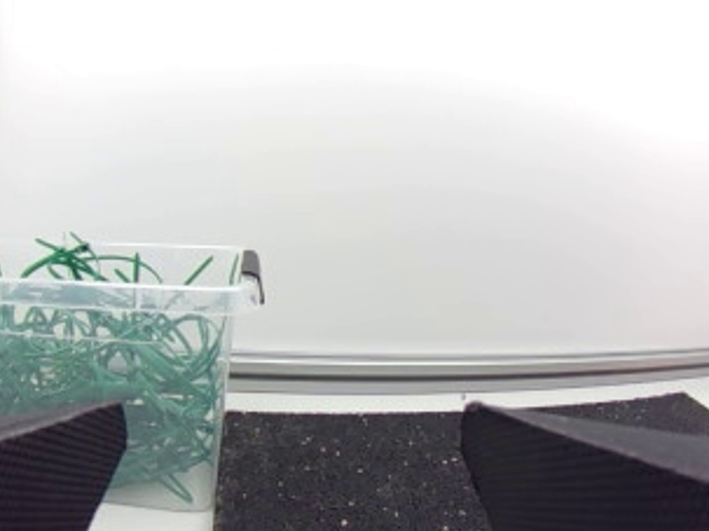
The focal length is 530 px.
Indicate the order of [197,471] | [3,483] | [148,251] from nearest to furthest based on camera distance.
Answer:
1. [3,483]
2. [197,471]
3. [148,251]

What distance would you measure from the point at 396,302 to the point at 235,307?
0.367 m

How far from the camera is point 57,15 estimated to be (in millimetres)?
505

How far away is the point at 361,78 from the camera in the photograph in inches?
23.41

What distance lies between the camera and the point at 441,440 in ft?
1.579

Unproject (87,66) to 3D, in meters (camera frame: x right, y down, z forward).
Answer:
(-0.302, -0.234, 0.526)

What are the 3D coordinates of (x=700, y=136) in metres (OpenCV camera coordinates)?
(0.568, -0.207, 0.712)

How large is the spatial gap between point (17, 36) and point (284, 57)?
1.078 feet

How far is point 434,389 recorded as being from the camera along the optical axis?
0.633m

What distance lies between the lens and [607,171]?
2.242 ft

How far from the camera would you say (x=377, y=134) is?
0.611m

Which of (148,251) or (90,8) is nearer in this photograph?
(148,251)

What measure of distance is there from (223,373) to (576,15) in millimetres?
653

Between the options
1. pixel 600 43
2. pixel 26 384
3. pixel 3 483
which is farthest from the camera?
pixel 600 43

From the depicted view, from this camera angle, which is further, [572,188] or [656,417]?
[572,188]

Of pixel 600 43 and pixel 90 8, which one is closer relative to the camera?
pixel 90 8

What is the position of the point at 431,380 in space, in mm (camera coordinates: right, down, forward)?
(96, 140, 637)

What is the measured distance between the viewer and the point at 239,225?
23.55 inches

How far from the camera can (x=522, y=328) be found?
0.698 metres

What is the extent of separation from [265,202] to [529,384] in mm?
412

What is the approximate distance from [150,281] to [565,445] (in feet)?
1.460

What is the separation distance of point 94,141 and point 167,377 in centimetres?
36.0

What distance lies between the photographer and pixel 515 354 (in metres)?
0.693
